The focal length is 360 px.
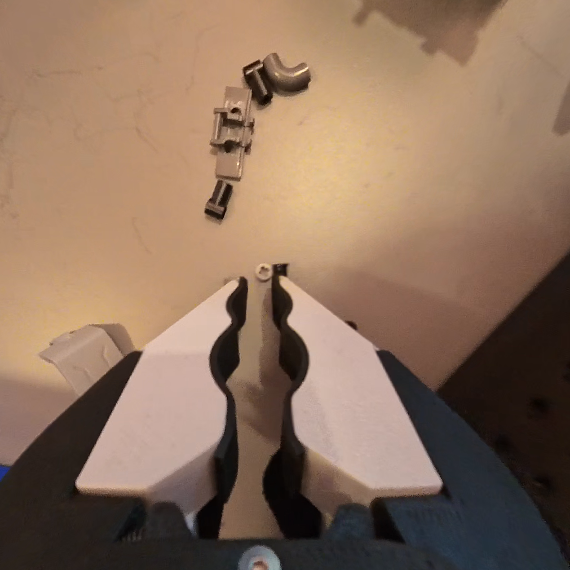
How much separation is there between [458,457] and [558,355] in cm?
11.6

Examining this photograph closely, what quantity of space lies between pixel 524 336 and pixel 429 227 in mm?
61

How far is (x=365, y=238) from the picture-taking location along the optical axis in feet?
0.555

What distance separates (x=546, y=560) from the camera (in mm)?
52

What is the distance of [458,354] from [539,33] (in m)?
0.142

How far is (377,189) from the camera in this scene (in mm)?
170

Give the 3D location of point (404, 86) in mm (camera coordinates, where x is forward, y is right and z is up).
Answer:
(172, 52, 85)

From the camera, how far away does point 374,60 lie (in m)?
0.171

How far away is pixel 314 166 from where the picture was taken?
16.9 cm

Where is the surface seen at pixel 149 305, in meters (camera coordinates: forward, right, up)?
(0.164, -0.063, -0.010)

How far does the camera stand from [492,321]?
0.171 m

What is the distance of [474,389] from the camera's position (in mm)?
157

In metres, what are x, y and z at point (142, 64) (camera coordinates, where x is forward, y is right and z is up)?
(0.166, -0.064, 0.096)

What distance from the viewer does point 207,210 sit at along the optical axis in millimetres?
160

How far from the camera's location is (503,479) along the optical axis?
6.4 centimetres
